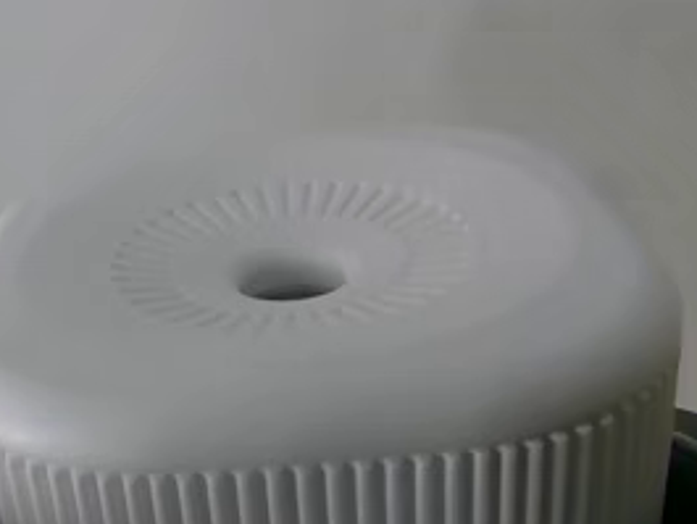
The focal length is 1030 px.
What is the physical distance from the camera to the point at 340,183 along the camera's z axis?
0.314 feet

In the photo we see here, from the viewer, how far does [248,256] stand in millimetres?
85

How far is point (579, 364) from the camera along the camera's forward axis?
0.068 meters

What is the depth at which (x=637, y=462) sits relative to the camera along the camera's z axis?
2.85 inches

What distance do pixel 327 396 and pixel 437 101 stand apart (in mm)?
164

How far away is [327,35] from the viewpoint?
8.40 inches

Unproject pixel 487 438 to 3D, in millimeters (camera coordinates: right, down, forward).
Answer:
(9, 11, 66)

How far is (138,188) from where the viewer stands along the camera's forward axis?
0.316 feet

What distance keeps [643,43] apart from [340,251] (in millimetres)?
146

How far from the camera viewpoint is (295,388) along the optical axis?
0.065 metres

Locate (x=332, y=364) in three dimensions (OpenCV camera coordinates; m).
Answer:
(-0.001, 0.007, 0.067)

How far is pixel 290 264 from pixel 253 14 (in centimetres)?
13.5

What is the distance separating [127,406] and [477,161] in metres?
0.044

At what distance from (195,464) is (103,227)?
0.107ft

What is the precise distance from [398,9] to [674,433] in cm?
13.8

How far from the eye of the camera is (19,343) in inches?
2.80

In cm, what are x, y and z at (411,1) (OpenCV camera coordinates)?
(1.2, -5.1, 20.7)

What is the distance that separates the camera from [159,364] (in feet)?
0.224
